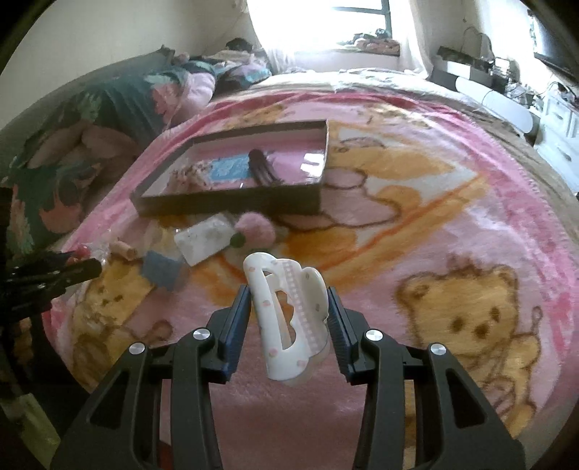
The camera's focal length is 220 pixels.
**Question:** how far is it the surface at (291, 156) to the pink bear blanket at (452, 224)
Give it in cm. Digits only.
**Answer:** 26.4

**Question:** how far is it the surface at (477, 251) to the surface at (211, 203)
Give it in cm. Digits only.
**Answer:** 31.5

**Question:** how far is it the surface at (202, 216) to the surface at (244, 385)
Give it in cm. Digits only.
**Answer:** 21.1

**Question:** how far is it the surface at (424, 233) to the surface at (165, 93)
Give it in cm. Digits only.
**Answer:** 74.8

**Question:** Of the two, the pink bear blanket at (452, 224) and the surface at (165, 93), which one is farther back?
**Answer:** surface at (165, 93)

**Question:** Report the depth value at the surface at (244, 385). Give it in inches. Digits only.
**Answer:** 5.1

